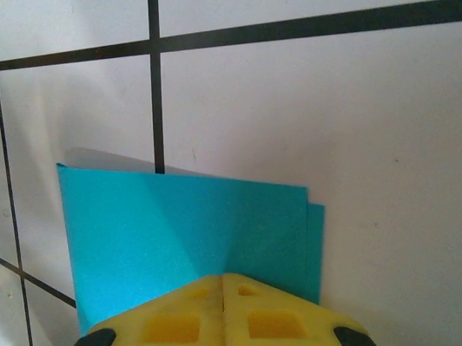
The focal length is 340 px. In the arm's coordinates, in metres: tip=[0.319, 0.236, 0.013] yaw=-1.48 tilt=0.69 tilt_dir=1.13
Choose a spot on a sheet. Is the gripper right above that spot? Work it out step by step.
Sheet: pixel (181, 232)
Where the gripper would land: (226, 289)
Offset right in the image ≈ -0.014 m
Offset up in the image ≈ 0.014 m
Image right, in the arm's axes = (cos(yaw), sin(yaw)) = (cos(-1.48), sin(-1.48)) = (0.091, -0.996)
Image up, in the arm's axes = (-sin(yaw), cos(yaw)) = (0.996, 0.091)
Move = offset right × image right + offset up × image up = -0.014 × (0.091, -0.996) + 0.014 × (0.996, 0.091) = (0.013, 0.015) m
Goal = tip + move = (0.319, 0.236) + (0.013, 0.015) = (0.332, 0.251) m
Length of the move = √(0.013² + 0.015²) = 0.01985 m
Lined up (within 0.02 m)? 0.01985 < 0.02, so yes
